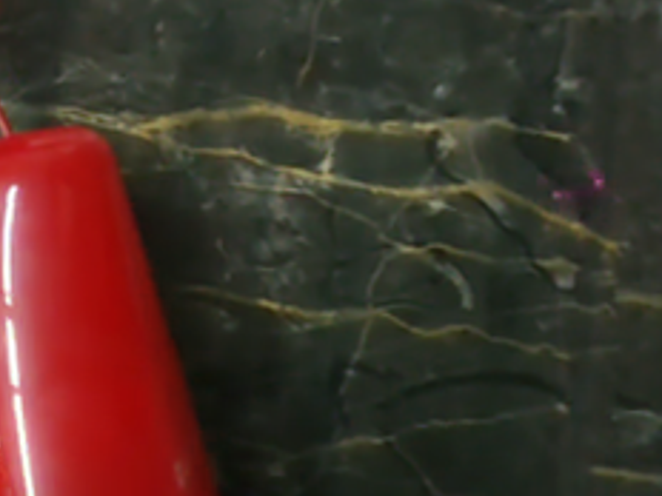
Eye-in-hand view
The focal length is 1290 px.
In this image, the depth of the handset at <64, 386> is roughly 22.1cm.
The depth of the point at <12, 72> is 30.4cm.
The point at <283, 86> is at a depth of 31.3cm.
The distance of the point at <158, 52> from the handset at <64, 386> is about 11.5cm.
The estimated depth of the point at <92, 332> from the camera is 22.5cm.
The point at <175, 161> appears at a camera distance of 30.7cm.
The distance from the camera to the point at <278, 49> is 31.4cm.
